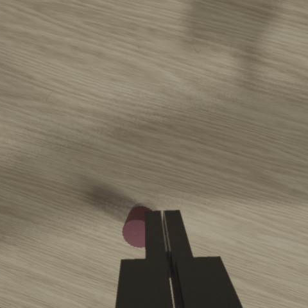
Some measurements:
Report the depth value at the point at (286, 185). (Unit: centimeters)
Around 17.8 cm
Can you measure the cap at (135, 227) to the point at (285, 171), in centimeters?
Around 13.2 cm
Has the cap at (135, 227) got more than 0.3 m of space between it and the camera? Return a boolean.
False
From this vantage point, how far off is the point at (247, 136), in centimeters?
Around 17.1 cm
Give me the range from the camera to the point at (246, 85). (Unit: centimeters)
Around 16.1 cm
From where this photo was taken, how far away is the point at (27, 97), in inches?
Around 7.2 in
